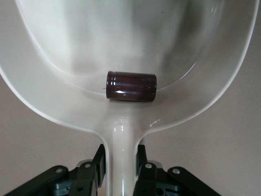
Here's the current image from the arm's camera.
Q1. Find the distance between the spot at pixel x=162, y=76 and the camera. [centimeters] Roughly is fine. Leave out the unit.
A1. 18

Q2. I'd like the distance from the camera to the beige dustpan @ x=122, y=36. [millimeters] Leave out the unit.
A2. 168

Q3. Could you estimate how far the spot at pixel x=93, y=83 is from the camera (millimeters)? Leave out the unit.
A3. 180

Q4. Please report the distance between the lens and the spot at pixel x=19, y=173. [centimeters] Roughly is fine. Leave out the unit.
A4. 23

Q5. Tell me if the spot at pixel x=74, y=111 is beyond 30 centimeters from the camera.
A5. no

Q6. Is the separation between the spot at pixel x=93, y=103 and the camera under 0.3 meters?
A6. yes

